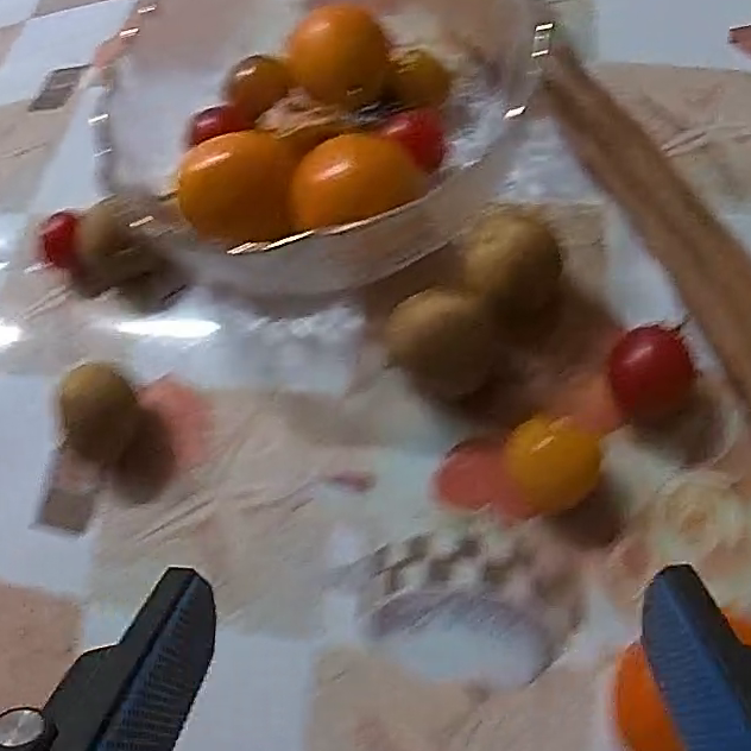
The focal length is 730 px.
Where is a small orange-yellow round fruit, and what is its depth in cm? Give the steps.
Location: (355, 178)
Opposite edges: (291, 193), (413, 162)
Size in the image = sqrt((413 - 291)**2 + (193 - 162)**2) = 126 px
True size ~ 3.2 cm
Depth = focal length * true size / size in the image = 730 * 3.2 / 126 = 18.5 cm
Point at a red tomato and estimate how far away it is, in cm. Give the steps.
Location: (652, 371)
Opposite edges: (632, 329), (669, 416)
Size in the image = sqrt((669 - 632)**2 + (416 - 329)**2) = 95 px
True size ~ 2.2 cm
Depth = focal length * true size / size in the image = 730 * 2.2 / 95 = 16.9 cm
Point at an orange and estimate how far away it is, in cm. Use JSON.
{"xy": [335, 49], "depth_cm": 19.7}
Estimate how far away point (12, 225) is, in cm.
23.0
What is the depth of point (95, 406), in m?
0.172
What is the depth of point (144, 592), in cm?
17.5
